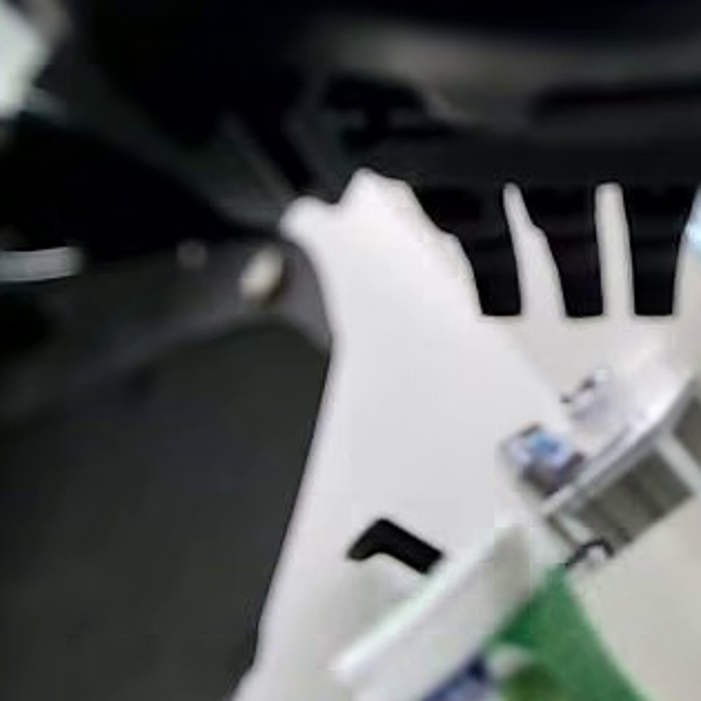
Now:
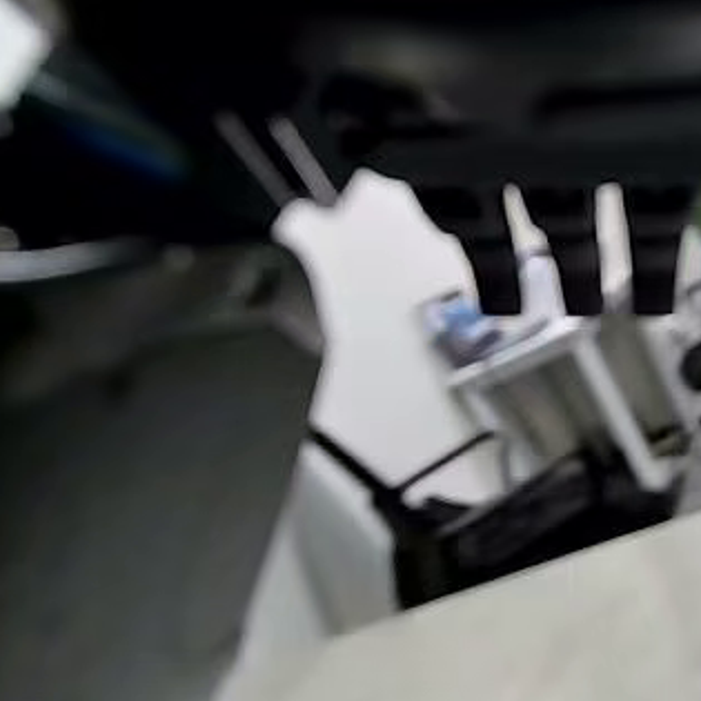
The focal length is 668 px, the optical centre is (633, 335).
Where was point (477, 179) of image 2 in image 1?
on the gripper
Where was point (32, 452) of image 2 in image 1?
on the gripper
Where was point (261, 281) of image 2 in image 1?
on the gripper
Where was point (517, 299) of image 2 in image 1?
on the gripper
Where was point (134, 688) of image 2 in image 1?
on the gripper
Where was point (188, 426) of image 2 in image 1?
on the gripper
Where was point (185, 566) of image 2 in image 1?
on the gripper
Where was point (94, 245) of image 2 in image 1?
on the gripper
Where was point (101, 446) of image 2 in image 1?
on the gripper
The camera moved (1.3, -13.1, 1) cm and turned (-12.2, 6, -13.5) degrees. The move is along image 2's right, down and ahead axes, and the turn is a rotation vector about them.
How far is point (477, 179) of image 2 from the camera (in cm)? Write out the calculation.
Match in image 1: it moves with the camera, so can't triangulate
Depth ≈ 8.0 cm
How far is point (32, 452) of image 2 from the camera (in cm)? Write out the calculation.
Match in image 1: it moves with the camera, so can't triangulate
Depth ≈ 5.8 cm
